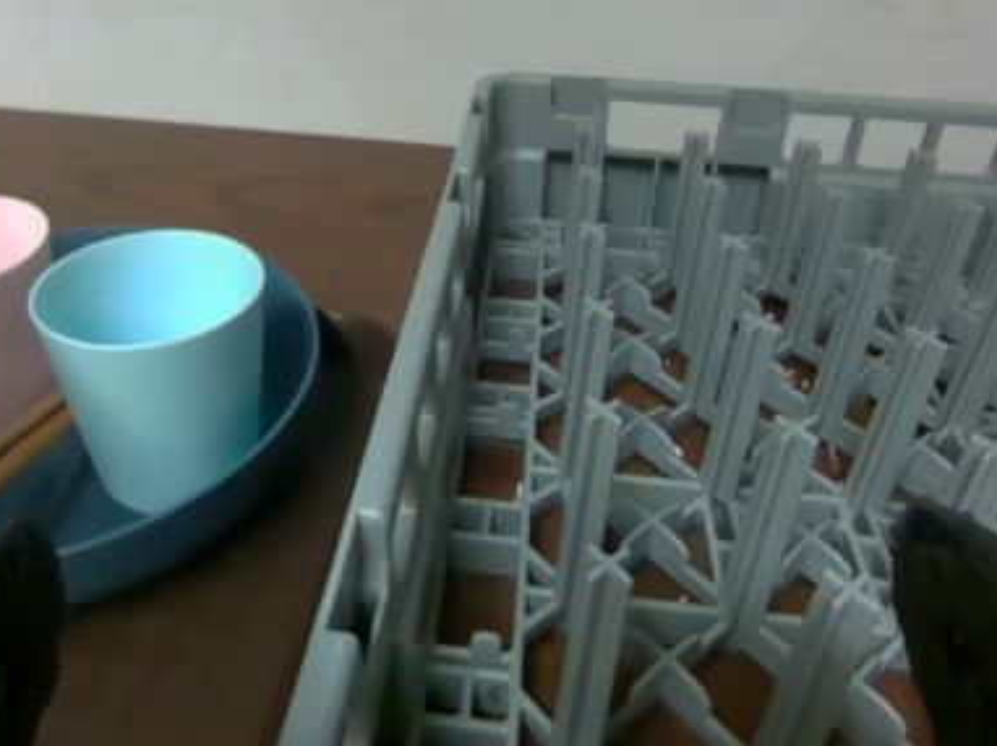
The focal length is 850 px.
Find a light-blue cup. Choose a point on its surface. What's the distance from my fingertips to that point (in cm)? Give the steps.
Where the fingertips would meet: at (457, 586), depth ~ 9.5 cm
Light-blue cup: at (144, 306), depth ~ 31.4 cm
Forward = object depth - fingertip depth = 31.4 - 9.5 = 21.9 cm
Right of the fingertips ~ -11.7 cm
Down from the fingertips ~ -2.3 cm
Straight-line distance = sqrt(forward**2 + right**2 + down**2) = sqrt(21.9**2 + (-11.7)**2 + (-2.3)**2) = 24.9 cm
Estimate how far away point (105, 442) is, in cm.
28.2
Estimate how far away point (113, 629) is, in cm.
27.1
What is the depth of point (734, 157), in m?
0.446
